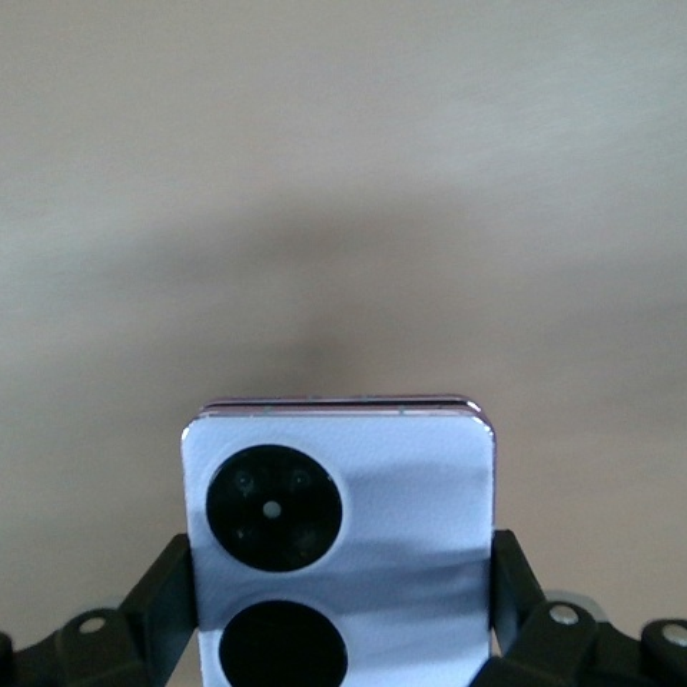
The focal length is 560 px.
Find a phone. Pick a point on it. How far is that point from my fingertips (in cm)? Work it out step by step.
Where the fingertips would meet: at (344, 547), depth ≈ 16.4 cm
Phone: at (341, 511), depth ≈ 12.8 cm
Forward = object depth - fingertip depth = 12.8 - 16.4 = -3.6 cm
Right of the fingertips ≈ 0.2 cm
Down from the fingertips ≈ -2.1 cm
Distance = √(forward² + right² + down²) = √((-3.6)² + 0.2² + (-2.1)²) = 4.2 cm
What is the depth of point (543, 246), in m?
0.269
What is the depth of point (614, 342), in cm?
27.8
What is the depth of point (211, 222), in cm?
27.8
